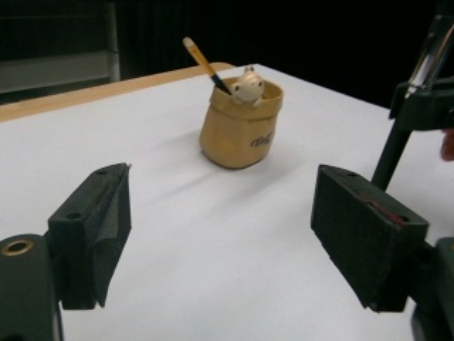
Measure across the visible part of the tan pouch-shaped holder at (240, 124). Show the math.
Physical span ≈ 7.3 cm
Edges: (206, 114), (274, 131)
Span in pixels = sqrt((274 - 206)^2 + (131 - 114)^2) = 70 px
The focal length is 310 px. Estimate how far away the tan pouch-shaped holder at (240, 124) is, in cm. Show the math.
Distance from the camera = focal length * physical span / span in pixels = 310 * 7.3 / 70 = 32.3 cm
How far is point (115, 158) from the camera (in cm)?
33.3
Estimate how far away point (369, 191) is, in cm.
8.3
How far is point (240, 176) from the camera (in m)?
0.324
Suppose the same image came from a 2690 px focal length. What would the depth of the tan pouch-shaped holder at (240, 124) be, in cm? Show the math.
Distance from the camera = focal length * physical span / span in pixels = 2690 * 7.3 / 70 = 280.5 cm
